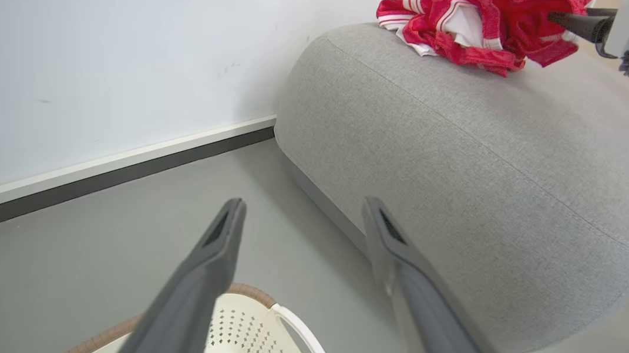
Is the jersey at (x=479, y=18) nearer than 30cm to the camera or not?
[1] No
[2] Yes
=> [1]
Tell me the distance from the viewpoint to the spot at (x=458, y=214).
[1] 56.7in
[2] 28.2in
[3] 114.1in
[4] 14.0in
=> [4]
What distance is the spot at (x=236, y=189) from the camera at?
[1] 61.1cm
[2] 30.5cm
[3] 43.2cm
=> [1]
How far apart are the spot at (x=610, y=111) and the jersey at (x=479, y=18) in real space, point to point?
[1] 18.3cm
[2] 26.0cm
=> [2]
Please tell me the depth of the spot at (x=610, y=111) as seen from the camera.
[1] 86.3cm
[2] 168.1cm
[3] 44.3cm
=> [3]
